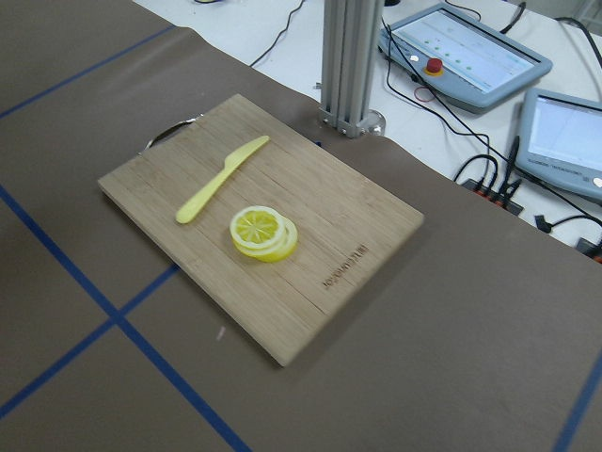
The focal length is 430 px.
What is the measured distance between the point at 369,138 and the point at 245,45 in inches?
18.88

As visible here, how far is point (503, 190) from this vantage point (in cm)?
63.1

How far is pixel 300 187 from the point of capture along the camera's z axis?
1.760 ft

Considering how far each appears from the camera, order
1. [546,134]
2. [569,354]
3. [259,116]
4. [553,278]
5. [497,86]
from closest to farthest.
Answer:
[569,354]
[553,278]
[259,116]
[546,134]
[497,86]

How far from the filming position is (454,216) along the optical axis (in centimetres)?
52.9

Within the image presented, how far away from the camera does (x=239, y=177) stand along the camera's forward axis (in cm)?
54.6

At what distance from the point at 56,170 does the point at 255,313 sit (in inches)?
13.73

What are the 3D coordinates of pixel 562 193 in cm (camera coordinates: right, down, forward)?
(40.0, -4.8, 66.8)

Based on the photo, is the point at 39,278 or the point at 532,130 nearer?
the point at 39,278

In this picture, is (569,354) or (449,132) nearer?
(569,354)

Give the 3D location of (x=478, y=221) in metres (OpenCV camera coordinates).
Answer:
(0.212, -0.003, 0.524)

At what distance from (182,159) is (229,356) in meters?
0.268

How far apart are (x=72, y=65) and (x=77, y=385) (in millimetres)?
542

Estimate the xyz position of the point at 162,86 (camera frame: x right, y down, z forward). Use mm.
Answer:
(-219, -217, 682)

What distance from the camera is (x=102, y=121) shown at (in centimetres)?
63.3

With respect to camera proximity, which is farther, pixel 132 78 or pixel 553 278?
pixel 132 78

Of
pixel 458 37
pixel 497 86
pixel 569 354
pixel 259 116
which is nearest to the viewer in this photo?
pixel 569 354

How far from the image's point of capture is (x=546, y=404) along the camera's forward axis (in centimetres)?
40.1

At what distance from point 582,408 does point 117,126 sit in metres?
0.652

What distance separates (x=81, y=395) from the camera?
40.7 centimetres

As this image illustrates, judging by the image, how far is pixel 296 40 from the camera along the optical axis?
95.1 centimetres

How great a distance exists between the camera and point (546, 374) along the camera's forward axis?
41.7cm

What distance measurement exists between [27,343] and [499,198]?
2.039 ft
